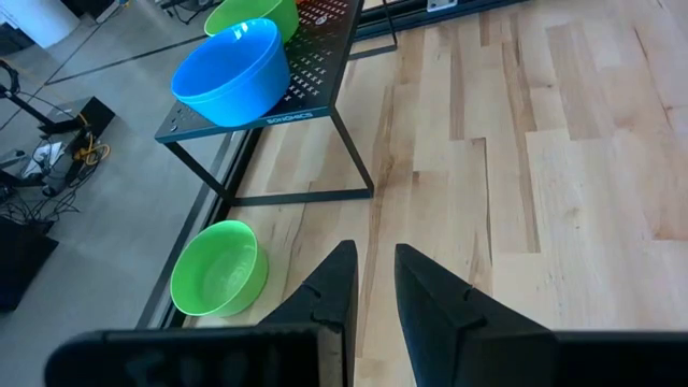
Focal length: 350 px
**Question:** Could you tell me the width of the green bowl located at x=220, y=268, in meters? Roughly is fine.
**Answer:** 0.12

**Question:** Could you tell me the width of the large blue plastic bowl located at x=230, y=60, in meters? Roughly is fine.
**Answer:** 0.10

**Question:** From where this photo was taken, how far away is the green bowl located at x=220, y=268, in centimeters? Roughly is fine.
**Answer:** 45

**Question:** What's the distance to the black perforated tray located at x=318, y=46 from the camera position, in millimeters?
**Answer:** 388

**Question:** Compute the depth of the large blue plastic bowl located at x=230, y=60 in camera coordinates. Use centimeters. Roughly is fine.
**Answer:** 38

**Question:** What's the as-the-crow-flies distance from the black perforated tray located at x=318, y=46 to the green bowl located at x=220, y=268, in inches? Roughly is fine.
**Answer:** 12

